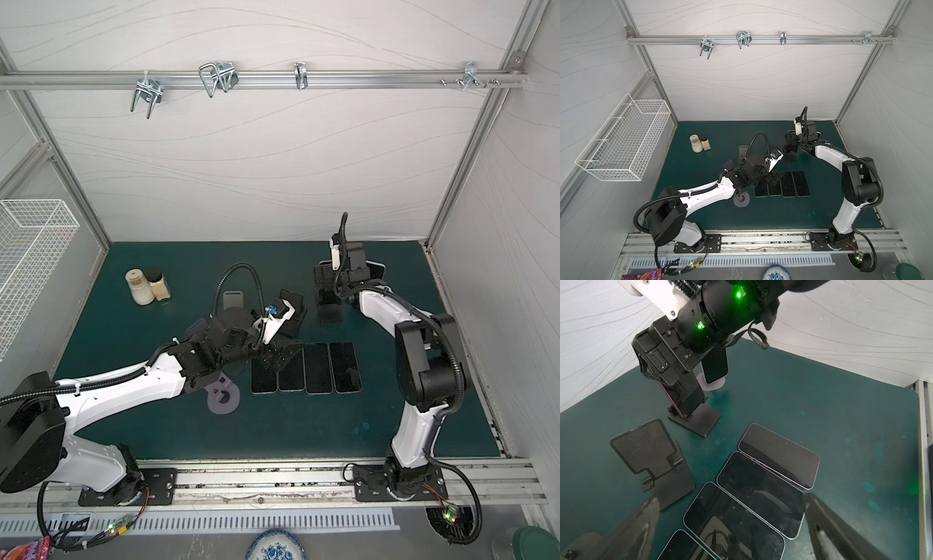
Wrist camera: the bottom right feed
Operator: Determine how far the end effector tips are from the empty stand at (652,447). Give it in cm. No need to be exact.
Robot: 18 cm
